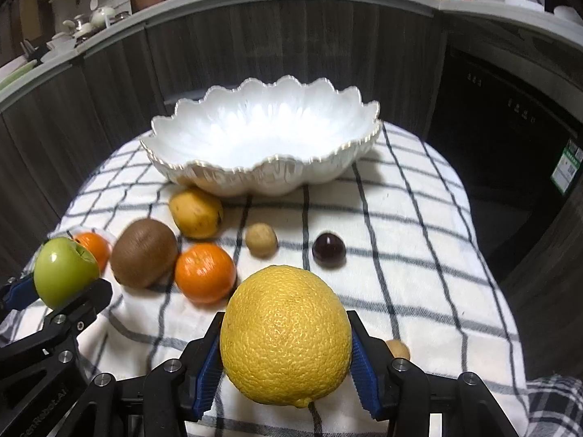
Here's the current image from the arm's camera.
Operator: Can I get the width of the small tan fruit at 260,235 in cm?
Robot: 2.5 centimetres wide.
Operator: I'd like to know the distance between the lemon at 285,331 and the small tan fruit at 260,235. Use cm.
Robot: Roughly 13.3 centimetres in a straight line.
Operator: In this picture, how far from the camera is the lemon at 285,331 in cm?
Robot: It's roughly 7.9 centimetres from the lens.
